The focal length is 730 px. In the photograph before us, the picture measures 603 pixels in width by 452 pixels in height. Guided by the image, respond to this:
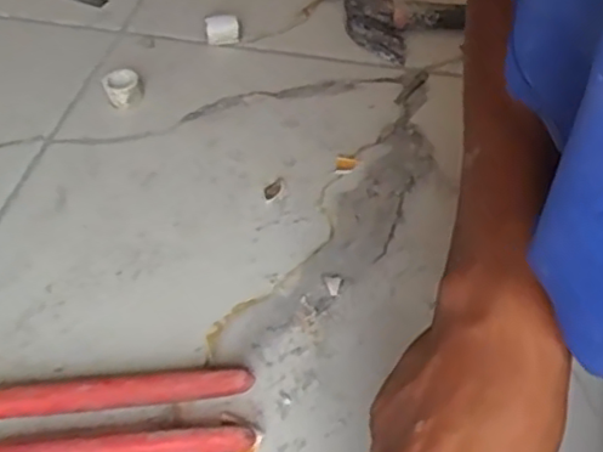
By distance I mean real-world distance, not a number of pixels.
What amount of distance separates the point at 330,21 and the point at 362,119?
0.142m

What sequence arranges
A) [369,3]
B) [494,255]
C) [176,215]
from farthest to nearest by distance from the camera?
[369,3] → [176,215] → [494,255]

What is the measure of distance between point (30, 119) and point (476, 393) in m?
0.416

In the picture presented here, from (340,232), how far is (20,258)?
0.199 metres

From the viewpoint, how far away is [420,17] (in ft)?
2.094

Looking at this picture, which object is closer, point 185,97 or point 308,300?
point 308,300

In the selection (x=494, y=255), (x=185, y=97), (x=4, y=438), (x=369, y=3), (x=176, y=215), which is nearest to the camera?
(x=494, y=255)

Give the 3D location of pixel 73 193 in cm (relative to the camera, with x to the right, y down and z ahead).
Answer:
(-15.2, -2.3, 51.1)

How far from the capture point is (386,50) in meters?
0.612

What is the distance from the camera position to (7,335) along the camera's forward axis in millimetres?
438

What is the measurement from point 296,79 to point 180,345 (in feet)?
0.848

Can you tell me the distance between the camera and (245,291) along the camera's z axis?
1.511 ft

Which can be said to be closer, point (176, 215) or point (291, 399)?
point (291, 399)

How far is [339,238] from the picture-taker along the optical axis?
19.16 inches

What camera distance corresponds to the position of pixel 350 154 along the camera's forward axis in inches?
21.22

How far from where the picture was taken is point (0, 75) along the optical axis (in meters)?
0.602

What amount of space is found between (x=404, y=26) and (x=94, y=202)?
308mm

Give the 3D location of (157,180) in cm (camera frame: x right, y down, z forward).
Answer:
(-9.9, -3.3, 52.3)

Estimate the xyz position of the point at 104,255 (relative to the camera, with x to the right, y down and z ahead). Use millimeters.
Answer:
(-121, 17, 475)

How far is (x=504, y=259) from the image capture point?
0.273 meters

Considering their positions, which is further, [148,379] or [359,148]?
[359,148]

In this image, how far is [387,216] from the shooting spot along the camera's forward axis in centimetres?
50.2

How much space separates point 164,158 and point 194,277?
0.111m
